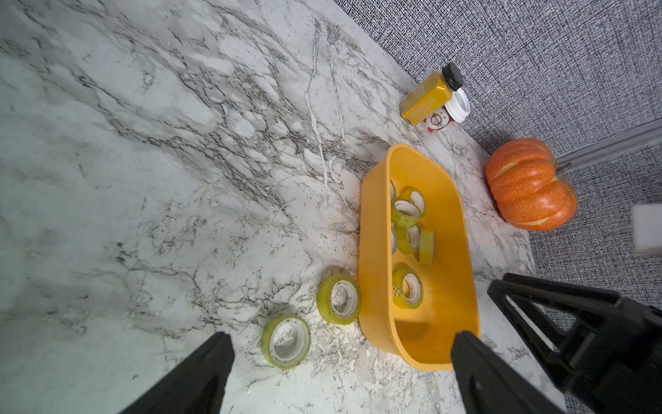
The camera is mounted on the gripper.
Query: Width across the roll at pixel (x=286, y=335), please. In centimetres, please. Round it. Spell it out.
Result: four centimetres
